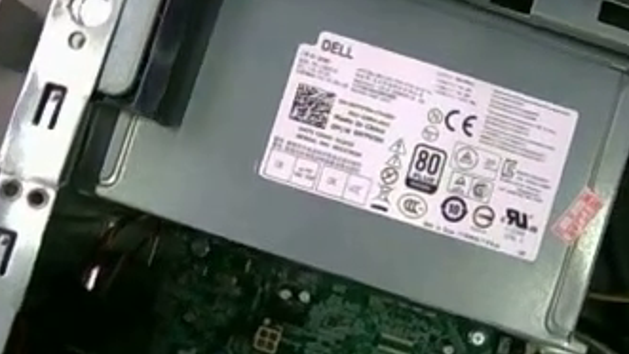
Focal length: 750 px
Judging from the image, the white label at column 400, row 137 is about 7.8 centimeters long.
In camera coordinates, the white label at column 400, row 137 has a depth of 20.2 centimeters.
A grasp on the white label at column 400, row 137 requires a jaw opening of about 4.2 centimeters.
